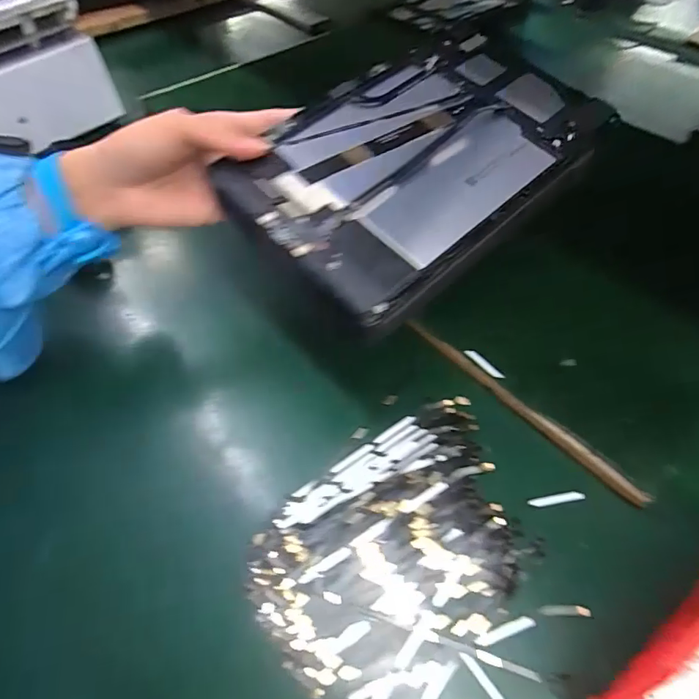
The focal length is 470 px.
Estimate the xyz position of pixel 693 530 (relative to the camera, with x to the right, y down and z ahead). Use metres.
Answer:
(0.205, 0.108, 0.279)

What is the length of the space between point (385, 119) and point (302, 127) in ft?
0.185

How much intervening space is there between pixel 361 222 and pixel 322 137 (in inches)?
3.04

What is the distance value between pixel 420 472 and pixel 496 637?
9.7 cm

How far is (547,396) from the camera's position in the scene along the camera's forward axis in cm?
32.5

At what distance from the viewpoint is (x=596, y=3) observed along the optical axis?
742mm

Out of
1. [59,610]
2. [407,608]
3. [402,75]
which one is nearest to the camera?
[407,608]

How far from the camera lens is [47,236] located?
289 millimetres

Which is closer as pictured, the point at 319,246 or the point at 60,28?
the point at 319,246

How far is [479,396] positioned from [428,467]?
0.068 metres

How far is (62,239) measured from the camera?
0.959ft

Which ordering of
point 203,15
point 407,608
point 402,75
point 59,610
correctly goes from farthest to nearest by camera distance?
1. point 203,15
2. point 402,75
3. point 59,610
4. point 407,608

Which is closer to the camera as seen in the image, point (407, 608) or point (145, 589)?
point (407, 608)

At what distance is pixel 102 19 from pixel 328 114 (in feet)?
2.395

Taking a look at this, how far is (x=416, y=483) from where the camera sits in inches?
11.71

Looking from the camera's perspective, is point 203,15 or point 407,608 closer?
point 407,608

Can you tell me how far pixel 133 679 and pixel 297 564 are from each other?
0.112 meters

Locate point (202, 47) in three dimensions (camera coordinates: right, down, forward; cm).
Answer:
(-26.4, -54.4, 84.3)

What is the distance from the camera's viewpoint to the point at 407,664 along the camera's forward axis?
24.7cm

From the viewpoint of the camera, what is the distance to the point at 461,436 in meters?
0.317

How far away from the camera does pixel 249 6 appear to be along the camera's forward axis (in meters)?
0.849

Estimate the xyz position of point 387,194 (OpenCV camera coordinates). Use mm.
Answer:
(24, -95, 288)

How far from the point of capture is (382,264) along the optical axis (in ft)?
0.847
